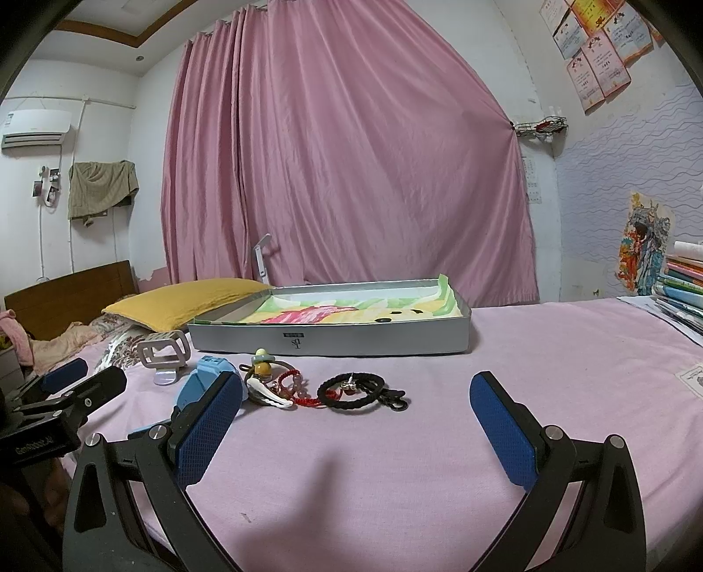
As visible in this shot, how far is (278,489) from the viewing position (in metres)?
0.120

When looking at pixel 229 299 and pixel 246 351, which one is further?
pixel 229 299

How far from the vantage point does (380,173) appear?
1.293m

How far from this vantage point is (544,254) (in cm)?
121.9

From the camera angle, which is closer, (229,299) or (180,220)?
(229,299)

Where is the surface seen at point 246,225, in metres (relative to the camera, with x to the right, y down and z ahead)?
(-0.660, -0.436, 1.541)

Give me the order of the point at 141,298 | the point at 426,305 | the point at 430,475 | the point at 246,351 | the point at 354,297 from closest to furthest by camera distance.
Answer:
the point at 430,475, the point at 246,351, the point at 426,305, the point at 354,297, the point at 141,298

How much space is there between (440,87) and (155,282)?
2.671 metres

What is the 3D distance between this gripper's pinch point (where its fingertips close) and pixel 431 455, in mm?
75

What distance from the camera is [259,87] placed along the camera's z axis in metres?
1.323

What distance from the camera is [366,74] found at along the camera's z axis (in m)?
1.161

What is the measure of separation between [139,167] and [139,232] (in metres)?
0.660

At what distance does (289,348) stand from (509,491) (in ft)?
0.815

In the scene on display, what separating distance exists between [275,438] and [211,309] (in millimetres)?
644

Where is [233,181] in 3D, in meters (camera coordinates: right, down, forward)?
(-0.753, -0.721, 1.475)

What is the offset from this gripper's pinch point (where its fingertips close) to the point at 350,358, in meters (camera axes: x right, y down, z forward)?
(-0.004, 0.028, 0.149)

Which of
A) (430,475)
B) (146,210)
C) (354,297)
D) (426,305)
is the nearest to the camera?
(430,475)

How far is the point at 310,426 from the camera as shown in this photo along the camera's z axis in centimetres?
17.7

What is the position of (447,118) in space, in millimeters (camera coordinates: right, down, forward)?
(494, -932, 1127)

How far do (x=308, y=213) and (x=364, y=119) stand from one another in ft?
2.043

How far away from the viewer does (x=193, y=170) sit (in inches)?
61.00

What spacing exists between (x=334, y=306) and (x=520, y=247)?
1223 millimetres

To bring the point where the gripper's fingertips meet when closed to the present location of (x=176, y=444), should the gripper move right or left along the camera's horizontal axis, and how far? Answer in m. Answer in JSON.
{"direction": "left", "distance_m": 0.053}

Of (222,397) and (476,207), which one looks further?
(476,207)

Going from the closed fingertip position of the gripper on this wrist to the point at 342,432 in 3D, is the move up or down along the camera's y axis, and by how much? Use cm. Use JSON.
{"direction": "down", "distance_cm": 5.6}

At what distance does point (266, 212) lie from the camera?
155.3cm

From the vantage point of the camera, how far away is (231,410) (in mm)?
95
